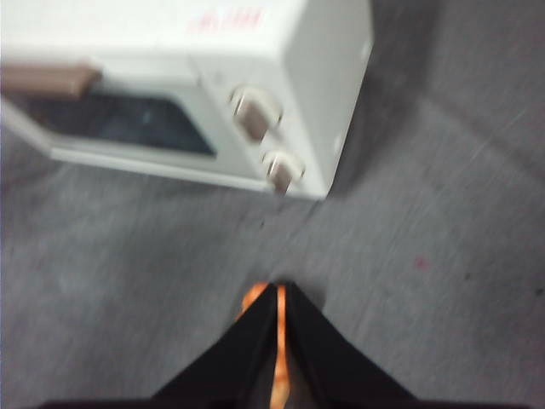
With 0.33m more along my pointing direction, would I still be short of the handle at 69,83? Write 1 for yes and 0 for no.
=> 0
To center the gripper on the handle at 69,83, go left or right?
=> left
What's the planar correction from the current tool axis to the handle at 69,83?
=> left 0.145m; up 0.053m
